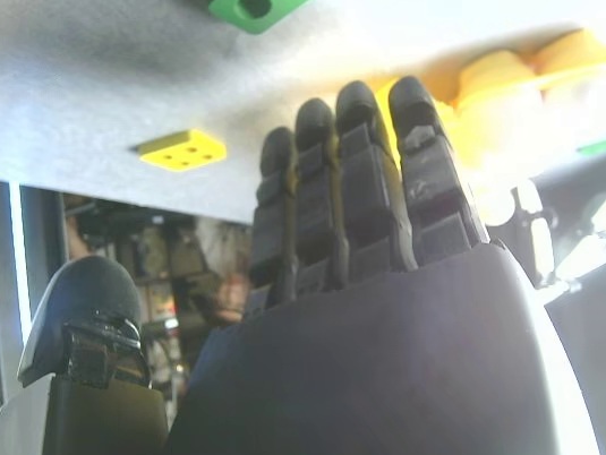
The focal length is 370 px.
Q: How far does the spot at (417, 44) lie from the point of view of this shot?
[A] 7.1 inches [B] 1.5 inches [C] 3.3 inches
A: [A] 7.1 inches
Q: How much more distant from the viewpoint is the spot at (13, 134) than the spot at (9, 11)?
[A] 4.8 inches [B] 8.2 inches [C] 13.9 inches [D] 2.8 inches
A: [D] 2.8 inches
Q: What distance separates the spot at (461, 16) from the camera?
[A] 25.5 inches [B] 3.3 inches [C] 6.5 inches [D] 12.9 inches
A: [C] 6.5 inches
